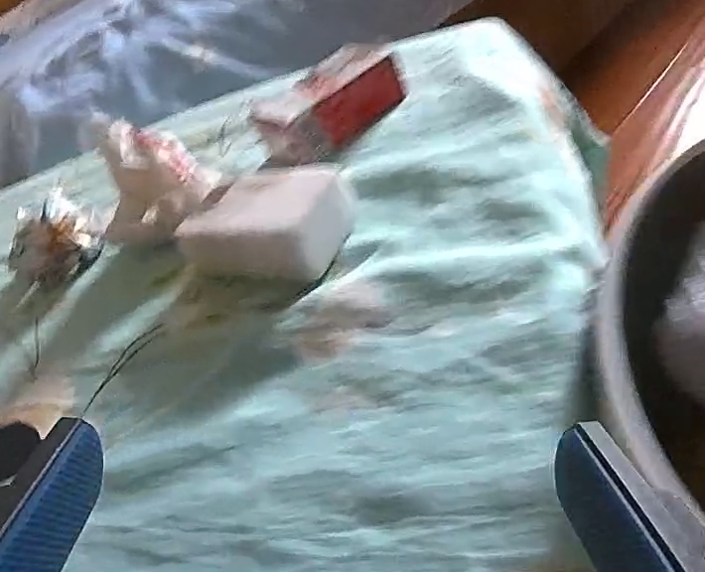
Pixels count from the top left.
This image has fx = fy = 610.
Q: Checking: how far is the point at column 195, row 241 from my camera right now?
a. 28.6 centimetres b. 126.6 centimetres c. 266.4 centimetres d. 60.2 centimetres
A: a
